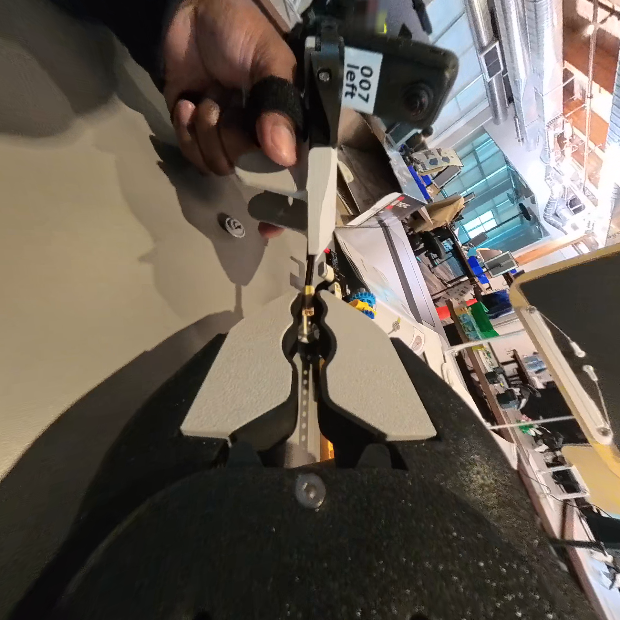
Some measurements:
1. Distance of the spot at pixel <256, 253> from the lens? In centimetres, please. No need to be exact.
Roughly 23 cm.
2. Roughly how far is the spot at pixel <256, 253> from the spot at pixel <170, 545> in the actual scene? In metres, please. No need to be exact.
I get 0.21 m.
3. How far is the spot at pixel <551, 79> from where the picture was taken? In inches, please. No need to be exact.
That's 160 in.
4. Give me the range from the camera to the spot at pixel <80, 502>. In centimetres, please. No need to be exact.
The spot at pixel <80, 502> sits about 9 cm away.
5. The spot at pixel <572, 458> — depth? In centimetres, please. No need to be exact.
It's about 127 cm away.
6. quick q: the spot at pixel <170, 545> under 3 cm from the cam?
nope
